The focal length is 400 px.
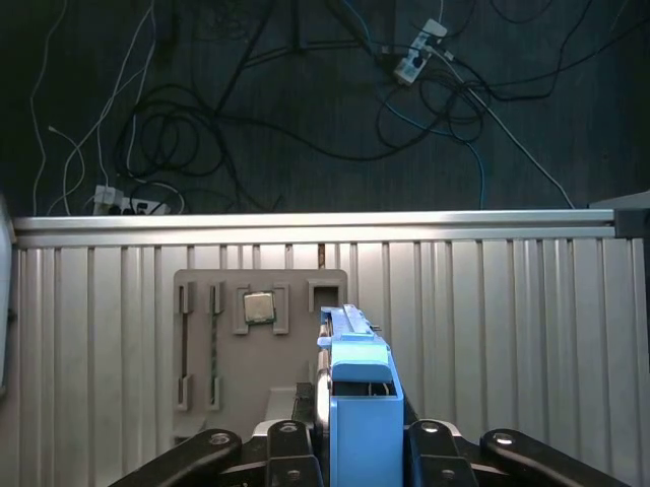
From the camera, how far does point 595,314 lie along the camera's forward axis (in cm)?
51.0

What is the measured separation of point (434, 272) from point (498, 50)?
4.106ft

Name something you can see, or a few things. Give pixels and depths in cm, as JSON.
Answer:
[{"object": "disk", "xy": [355, 391], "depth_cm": 11.7}, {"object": "grey parts tray", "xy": [254, 344], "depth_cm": 47.8}, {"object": "processor chip", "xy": [258, 306], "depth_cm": 47.0}, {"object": "ribbed metal table", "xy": [489, 336], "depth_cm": 50.1}]

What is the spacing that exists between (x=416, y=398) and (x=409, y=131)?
1.079 metres

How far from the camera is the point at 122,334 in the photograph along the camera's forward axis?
0.480m

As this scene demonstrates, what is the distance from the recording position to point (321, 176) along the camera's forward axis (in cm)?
135.9

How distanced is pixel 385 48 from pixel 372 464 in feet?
4.901

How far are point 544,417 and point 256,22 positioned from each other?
1.410 m

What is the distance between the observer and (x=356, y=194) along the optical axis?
1.363 metres

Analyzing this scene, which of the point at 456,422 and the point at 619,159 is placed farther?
the point at 619,159

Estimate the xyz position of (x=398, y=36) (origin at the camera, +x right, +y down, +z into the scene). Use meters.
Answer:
(0.256, -0.739, 1.387)

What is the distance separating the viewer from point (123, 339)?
0.480 meters

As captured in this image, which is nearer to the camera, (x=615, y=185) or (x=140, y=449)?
(x=140, y=449)

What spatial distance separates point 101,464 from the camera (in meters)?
0.471

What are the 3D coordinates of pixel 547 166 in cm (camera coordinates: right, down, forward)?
(78.1, -28.6, 139.5)

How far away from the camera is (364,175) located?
1367 millimetres

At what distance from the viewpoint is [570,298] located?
510 millimetres
